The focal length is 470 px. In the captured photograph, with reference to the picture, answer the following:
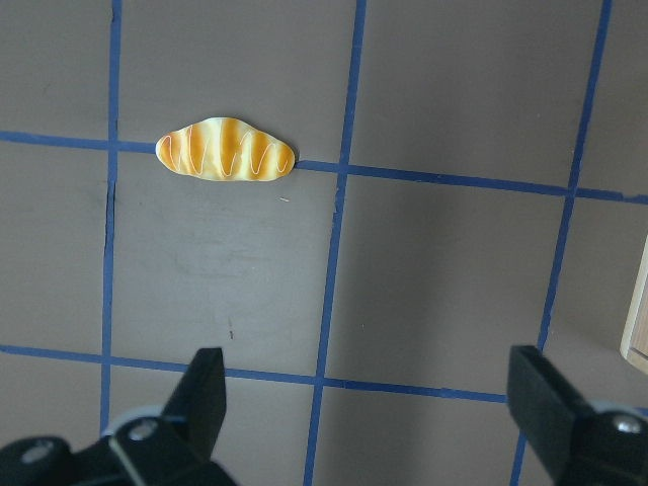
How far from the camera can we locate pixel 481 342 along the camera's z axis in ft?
1.75

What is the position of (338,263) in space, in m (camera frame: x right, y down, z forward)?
(0.007, 0.024, 0.518)

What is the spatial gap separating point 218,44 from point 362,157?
18.6cm

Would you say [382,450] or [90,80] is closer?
[90,80]

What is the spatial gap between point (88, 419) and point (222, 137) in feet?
1.21

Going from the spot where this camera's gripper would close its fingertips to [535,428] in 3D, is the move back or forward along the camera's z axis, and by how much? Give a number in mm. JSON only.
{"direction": "back", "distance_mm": 33}

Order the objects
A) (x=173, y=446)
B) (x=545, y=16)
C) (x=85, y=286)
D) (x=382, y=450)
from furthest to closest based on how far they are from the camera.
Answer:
1. (x=382, y=450)
2. (x=85, y=286)
3. (x=545, y=16)
4. (x=173, y=446)

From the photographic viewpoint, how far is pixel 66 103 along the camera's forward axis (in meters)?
0.49

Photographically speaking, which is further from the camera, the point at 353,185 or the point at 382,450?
the point at 382,450

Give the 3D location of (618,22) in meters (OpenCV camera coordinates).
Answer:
(0.287, -0.220, 0.473)

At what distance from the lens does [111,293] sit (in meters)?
0.53

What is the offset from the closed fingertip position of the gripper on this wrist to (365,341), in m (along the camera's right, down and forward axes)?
(0.025, 0.074, 0.374)

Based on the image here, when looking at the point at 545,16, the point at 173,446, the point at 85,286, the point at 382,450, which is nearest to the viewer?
the point at 173,446

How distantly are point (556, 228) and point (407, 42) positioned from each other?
0.25m

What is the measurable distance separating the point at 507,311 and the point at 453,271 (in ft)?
0.25

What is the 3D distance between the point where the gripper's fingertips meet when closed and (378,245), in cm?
35.9

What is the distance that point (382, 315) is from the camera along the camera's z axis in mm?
528

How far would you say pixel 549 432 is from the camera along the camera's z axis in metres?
0.12

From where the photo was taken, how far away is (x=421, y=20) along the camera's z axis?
0.47 metres

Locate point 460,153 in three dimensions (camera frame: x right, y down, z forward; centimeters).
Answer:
(13.4, -9.2, 49.6)

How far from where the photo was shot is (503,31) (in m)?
0.47

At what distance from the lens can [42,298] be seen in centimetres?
52.6

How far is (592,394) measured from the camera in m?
0.54

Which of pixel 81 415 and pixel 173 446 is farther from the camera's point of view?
pixel 81 415

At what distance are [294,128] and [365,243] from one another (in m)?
0.14

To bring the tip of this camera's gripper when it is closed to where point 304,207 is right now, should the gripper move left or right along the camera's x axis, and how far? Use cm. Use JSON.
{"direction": "left", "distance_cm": 4.1}

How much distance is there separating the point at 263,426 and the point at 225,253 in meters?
0.21
